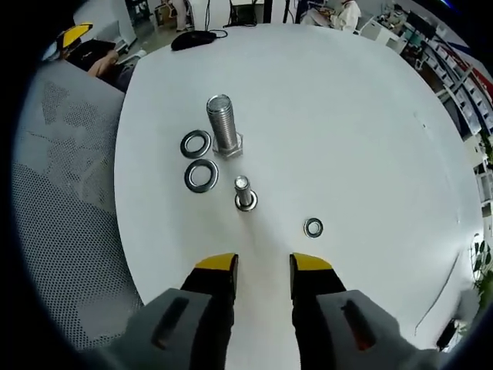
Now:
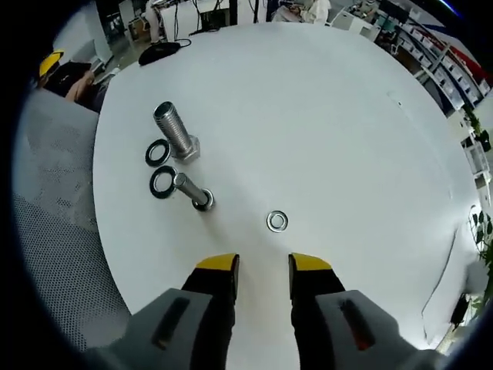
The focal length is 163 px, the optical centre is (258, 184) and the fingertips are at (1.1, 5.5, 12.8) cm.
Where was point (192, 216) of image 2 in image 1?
[230, 214]
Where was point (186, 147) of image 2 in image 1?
[231, 144]
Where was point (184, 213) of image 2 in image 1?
[222, 210]
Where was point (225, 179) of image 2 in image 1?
[267, 182]
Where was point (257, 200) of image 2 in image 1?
[295, 204]
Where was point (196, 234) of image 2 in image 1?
[232, 233]
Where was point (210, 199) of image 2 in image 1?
[254, 200]
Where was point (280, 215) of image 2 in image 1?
[316, 223]
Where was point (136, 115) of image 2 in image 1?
[167, 100]
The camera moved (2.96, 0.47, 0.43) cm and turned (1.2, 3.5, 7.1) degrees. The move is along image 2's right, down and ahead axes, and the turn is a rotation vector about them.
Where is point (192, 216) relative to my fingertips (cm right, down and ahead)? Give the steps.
Match in image 1: (230, 214)
Lens distortion: too large to triangulate
Depth ~ 13.8 cm
Right of the camera ~ -6.1 cm
Down from the camera ~ 2.9 cm
Offset = (right, down, depth) - fingertips = (-6.1, 2.9, 13.8) - (1.1, 5.5, 12.8) = (-7.2, -2.6, 1.0) cm
Would the fingertips close on that exact spot? no
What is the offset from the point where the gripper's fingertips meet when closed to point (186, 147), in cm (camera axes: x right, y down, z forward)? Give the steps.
Match in image 1: (231, 144)
Lens distortion: too large to triangulate
Depth ~ 14.0 cm
Right of the camera ~ -6.9 cm
Down from the camera ~ -3.4 cm
Offset = (right, down, depth) - fingertips = (-6.9, -3.4, 14.0) - (1.1, 5.5, 12.8) = (-8.0, -8.9, 1.2) cm
Would the fingertips close on that exact spot? no
